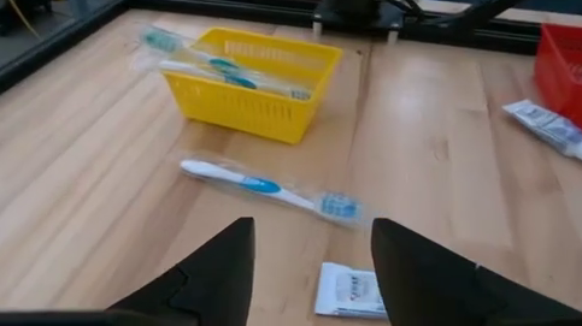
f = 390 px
Left or right: where is the white toothpaste tube at pixel (554, 129) relative to the jaws?
A. left
B. right
Answer: B.
If the gripper moves 200 millimeters in the direction it points, is it still short of the white toothpaste tube at pixel (554, 129), or not?
A. Yes
B. No
Answer: A.
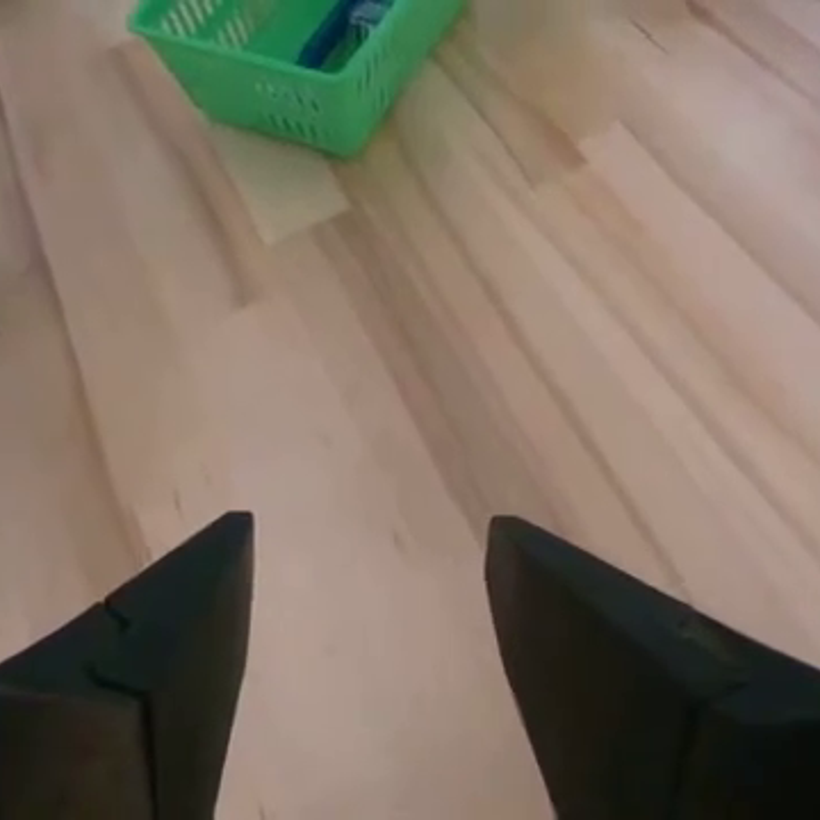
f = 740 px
Left or right: where is the green tray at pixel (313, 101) relative to the jaws?
A. right
B. left
Answer: B.
If the gripper moves 470 millimeters in the direction it points, is it still short of the green tray, or not?
A. No
B. Yes
Answer: A.
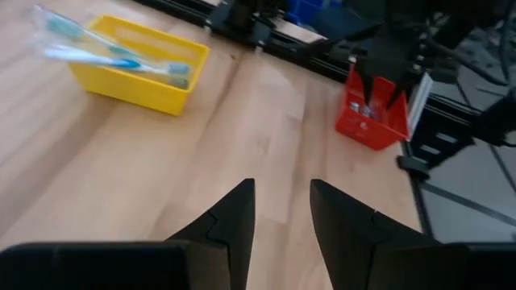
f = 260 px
Left or right: where is the yellow tray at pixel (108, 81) relative to the jaws?
A. left
B. right
Answer: A.
If the gripper moves 500 millimeters in the direction it points, is it still short of the yellow tray, or not?
A. No
B. Yes
Answer: A.
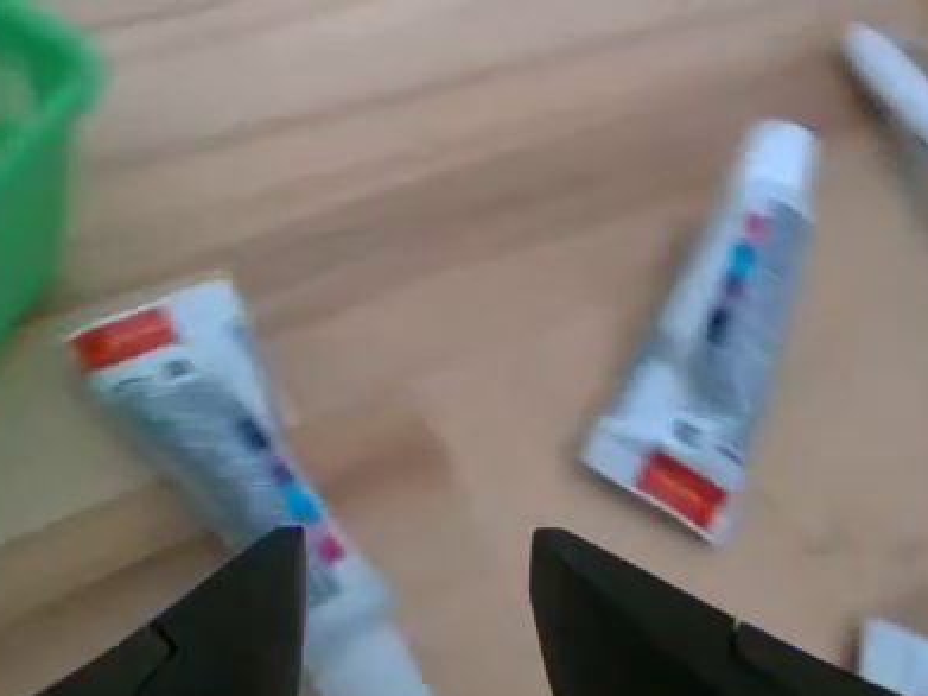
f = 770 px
Left or right: where is the toothbrush relative to the jaws?
A. right
B. left
Answer: A.
If the gripper moves 36 millimeters in the direction it points, is it still short of the small toothpaste tube at pixel (670, 443), or not?
A. No
B. Yes
Answer: B.
